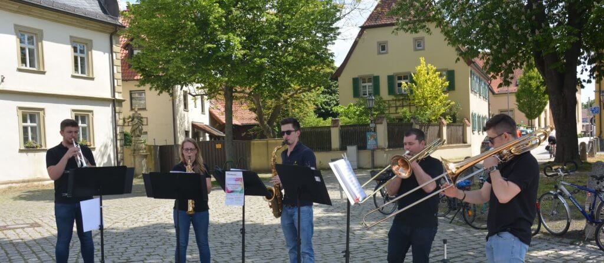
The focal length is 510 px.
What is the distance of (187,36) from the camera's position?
18625 millimetres

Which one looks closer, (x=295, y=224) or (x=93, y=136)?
(x=295, y=224)

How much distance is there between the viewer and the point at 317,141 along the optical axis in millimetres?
26156

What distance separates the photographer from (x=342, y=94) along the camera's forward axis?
112 feet

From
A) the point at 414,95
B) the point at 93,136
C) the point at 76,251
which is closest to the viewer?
the point at 76,251

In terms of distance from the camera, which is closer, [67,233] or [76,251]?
[67,233]

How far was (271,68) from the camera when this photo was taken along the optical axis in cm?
1956

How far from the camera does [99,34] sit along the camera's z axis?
76.8 ft

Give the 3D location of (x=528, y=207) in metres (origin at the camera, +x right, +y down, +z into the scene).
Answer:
(1.66, 0.56, 3.69)

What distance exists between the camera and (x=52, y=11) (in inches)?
818

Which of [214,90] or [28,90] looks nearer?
[28,90]

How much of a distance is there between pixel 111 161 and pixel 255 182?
20.4 meters

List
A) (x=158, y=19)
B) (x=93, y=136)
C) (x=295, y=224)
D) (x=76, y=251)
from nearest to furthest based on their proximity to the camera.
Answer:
(x=295, y=224)
(x=76, y=251)
(x=158, y=19)
(x=93, y=136)

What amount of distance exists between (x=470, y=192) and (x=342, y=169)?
3.44 feet

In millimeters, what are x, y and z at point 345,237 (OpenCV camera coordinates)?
(738, 1808, 8602)

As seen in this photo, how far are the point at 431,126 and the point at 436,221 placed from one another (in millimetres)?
24167

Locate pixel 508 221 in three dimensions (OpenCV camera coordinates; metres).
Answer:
(1.50, 0.66, 3.68)

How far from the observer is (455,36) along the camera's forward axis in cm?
1727

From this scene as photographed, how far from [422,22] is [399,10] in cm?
112

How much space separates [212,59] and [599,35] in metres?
13.1

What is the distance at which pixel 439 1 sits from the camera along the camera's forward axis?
18.5 metres

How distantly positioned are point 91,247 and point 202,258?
54.3 inches

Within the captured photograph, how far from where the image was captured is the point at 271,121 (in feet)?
108
